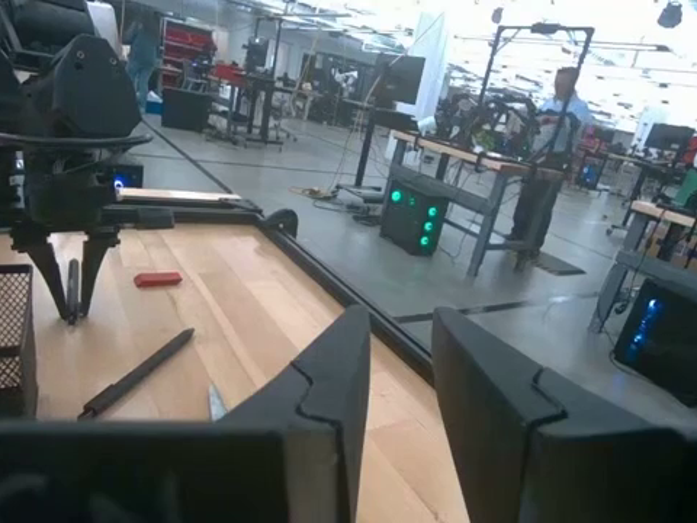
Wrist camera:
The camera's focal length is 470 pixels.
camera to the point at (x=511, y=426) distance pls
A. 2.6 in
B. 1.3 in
A. 2.6 in
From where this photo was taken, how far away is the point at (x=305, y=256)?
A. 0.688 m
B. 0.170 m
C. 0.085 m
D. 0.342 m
A. 0.688 m
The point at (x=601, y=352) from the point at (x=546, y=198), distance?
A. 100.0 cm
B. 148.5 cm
B. 148.5 cm
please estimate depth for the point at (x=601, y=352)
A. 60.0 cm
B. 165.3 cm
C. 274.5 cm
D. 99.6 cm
C. 274.5 cm
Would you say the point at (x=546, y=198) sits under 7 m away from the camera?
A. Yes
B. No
A. Yes
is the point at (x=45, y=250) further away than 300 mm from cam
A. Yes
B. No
A. Yes
